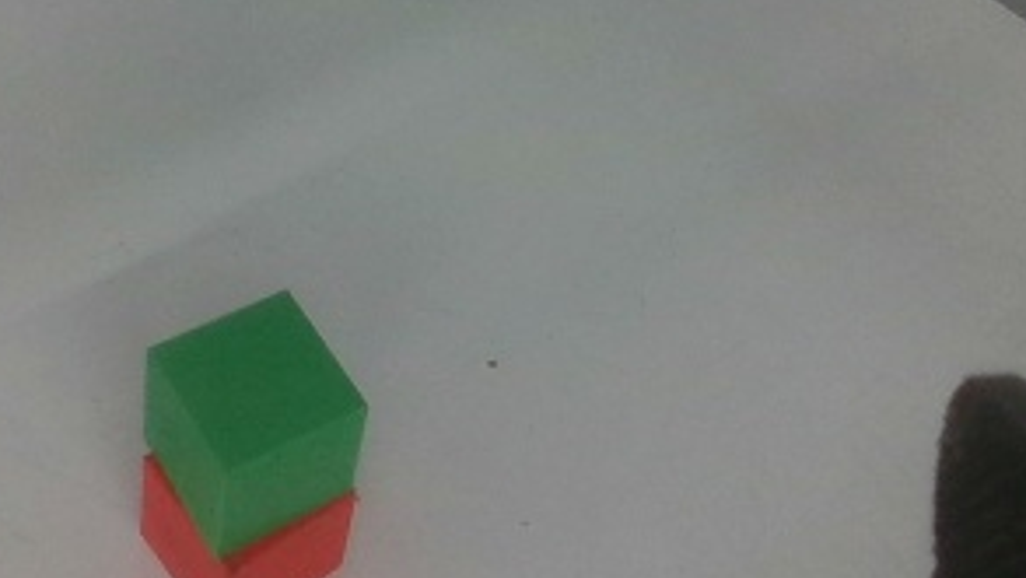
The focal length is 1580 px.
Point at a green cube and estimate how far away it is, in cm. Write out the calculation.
Pixel: (253, 422)
Opposite edges: (204, 327), (305, 512)
Size in pixels = √((305 - 204)² + (512 - 327)²) = 211 px
True size ≈ 6.7 cm
Depth = focal length × true size / size in pixels = 1580 × 6.7 / 211 = 50.2 cm
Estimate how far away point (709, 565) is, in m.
0.573
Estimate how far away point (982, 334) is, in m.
0.664
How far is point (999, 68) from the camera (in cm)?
78.4
